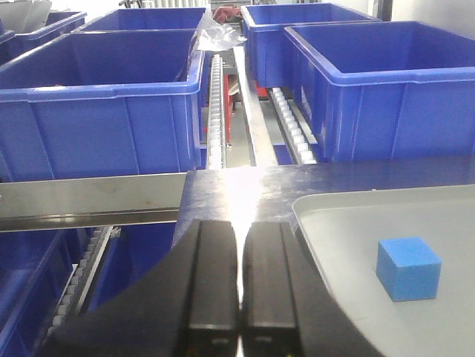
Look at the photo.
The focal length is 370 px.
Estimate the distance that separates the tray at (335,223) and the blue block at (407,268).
Estimated: 15.1 centimeters.
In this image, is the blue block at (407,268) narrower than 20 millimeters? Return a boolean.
false
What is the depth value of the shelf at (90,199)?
Looks like 62.0 centimeters.
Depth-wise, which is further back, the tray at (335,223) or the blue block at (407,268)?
I'd go with the tray.
